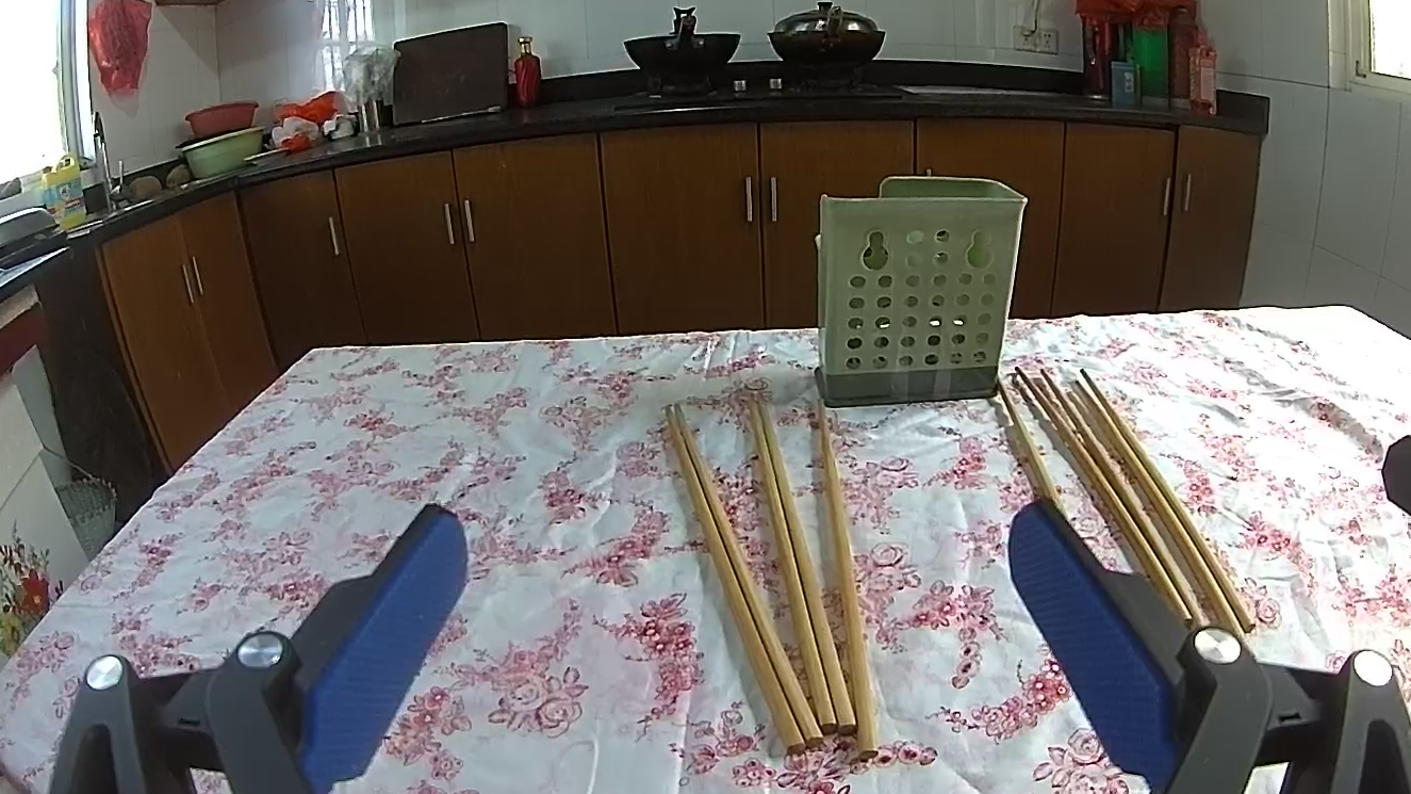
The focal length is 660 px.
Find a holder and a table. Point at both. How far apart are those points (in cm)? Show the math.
Holder: at (917, 296), depth ≈ 41.0 cm
Table: at (427, 446), depth ≈ 40.1 cm
Gap across the image ≈ 33.9 cm
Depth gap = 41.0 - 40.1 = 0.9 cm
Distance = √(gap across the image² + depth gap²) = √(33.9² + 0.9²) = 33.9 cm
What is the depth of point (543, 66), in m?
1.925
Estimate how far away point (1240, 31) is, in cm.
146.8
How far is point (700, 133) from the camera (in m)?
1.480
